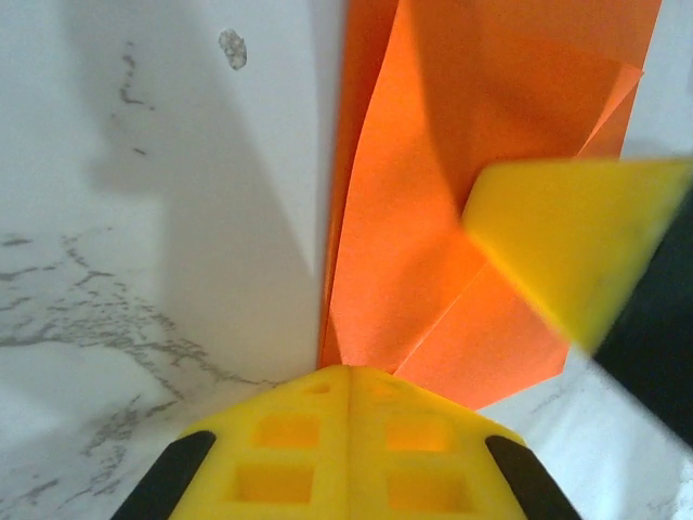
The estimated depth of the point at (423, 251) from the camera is 9.3 cm.
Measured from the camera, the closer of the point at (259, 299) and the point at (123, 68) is the point at (123, 68).
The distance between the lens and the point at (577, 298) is 7.1 cm.
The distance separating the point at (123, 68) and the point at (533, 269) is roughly 7.3 cm.
